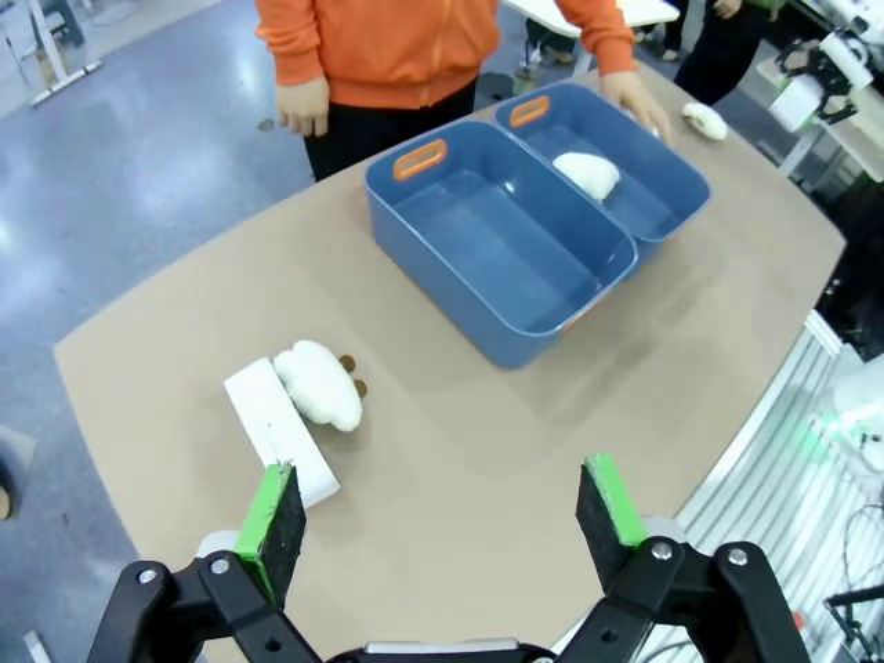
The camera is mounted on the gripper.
camera to the dark blue rectangular plastic basket at <504, 245> distance pls Answer: 61.3 cm
40 cm wide hole, the dark blue rectangular plastic basket at <504, 245> pass or not
(yes/no) Answer: yes
depth from camera for the plush toy at <323, 392> Answer: 45.4 cm
